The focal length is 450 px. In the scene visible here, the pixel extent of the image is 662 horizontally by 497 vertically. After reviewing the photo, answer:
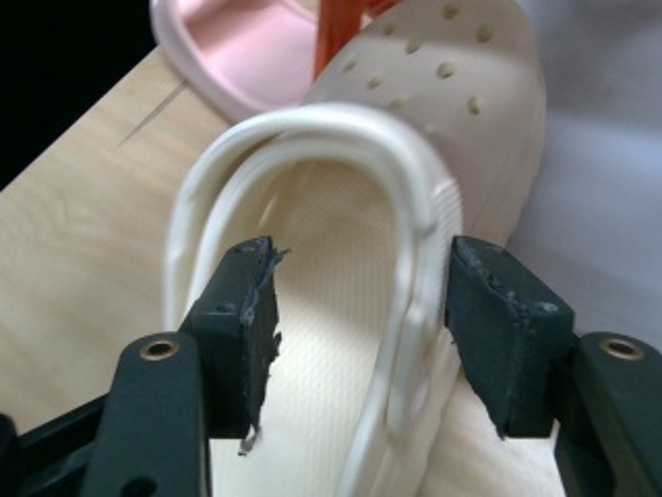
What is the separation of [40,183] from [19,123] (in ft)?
0.30

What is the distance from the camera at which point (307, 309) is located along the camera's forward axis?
180 millimetres

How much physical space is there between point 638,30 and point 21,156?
0.46m

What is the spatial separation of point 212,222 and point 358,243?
54 mm

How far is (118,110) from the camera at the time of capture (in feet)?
1.19

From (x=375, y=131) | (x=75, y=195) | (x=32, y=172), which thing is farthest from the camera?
(x=32, y=172)

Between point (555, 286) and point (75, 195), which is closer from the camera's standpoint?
point (555, 286)

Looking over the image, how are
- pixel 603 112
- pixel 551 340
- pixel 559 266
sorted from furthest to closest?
pixel 603 112 > pixel 559 266 > pixel 551 340

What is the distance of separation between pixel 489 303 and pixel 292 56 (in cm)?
26.7

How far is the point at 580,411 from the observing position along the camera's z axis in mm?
67

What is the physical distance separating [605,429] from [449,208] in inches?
2.43

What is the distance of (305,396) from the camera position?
0.588ft

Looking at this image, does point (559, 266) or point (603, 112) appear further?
point (603, 112)

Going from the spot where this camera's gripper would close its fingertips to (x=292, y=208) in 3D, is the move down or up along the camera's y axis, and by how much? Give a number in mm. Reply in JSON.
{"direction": "up", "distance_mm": 22}

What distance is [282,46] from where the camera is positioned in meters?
0.31

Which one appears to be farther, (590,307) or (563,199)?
(563,199)

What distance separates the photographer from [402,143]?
10.9 centimetres

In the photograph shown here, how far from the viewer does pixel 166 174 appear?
30.1 cm

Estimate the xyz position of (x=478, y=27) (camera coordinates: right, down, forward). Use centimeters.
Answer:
(5.5, -8.2, 16.7)

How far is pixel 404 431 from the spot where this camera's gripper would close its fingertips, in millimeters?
44

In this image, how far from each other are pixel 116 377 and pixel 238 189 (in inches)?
3.89

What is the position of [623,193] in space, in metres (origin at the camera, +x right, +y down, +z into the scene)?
(0.126, -0.024, 0.193)

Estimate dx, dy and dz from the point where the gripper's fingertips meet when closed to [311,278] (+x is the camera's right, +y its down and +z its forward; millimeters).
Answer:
(-15, 5, 66)

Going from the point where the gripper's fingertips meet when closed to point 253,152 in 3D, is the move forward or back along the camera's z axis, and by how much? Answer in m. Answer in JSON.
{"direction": "forward", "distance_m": 0.040}

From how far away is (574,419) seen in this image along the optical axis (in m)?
0.07

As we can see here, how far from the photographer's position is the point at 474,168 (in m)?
0.15

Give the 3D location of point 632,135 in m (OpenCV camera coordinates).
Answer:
(0.139, -0.052, 0.208)
